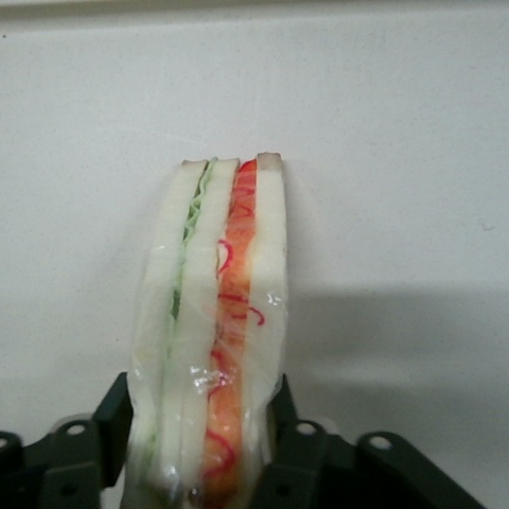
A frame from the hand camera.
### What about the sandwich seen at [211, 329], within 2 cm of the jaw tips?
Nope.

